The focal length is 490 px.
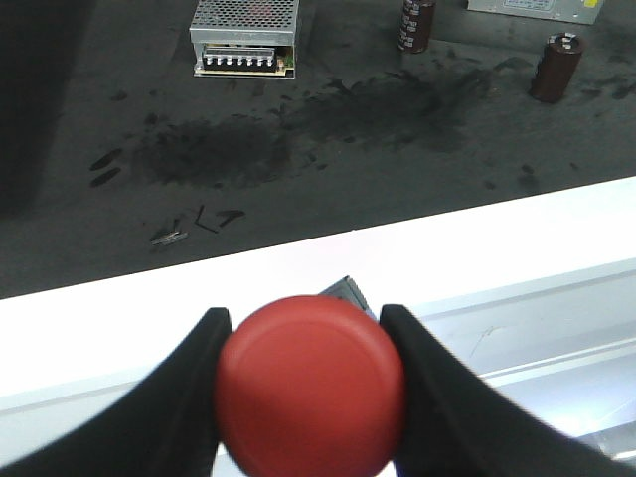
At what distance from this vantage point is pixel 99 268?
1.112 ft

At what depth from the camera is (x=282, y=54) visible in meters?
0.462

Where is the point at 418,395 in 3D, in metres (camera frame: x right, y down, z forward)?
(0.020, 0.032, 0.089)

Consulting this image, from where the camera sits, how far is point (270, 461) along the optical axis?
9.0 cm

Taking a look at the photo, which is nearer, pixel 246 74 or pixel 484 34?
pixel 246 74

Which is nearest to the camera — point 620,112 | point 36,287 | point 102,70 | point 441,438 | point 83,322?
point 441,438

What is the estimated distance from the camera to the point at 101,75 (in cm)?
47.6

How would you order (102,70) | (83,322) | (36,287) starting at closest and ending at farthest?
(83,322)
(36,287)
(102,70)

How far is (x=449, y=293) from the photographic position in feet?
0.996

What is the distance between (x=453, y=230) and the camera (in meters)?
0.329

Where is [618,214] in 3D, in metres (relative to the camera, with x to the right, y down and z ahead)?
(0.210, -0.002, 0.335)

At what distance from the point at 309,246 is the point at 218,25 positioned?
0.251 m

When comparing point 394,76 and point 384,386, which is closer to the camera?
point 384,386

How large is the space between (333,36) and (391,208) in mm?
235

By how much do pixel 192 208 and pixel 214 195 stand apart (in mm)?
20

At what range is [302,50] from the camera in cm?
49.7

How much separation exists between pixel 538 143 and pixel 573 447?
38.5 centimetres

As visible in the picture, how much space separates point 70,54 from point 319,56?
0.822 ft

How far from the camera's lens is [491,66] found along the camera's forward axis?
47.6 centimetres

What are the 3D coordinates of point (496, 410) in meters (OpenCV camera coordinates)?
(0.029, 0.030, 0.076)

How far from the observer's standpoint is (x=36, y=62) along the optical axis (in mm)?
490

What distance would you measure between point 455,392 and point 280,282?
22.8 centimetres
